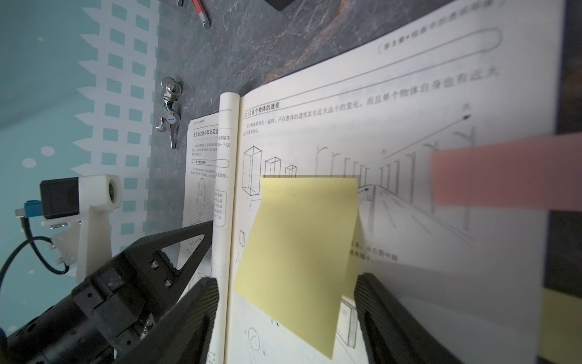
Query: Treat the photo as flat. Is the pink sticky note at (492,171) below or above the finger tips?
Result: above
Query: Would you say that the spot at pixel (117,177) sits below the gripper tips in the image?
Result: no
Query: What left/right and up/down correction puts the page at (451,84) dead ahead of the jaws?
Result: 6.6 centimeters to the right, 8.2 centimeters up
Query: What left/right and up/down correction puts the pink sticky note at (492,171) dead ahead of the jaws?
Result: 7.4 centimeters to the right, 5.6 centimeters up
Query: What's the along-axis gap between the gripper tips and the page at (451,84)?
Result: 2.7 centimeters
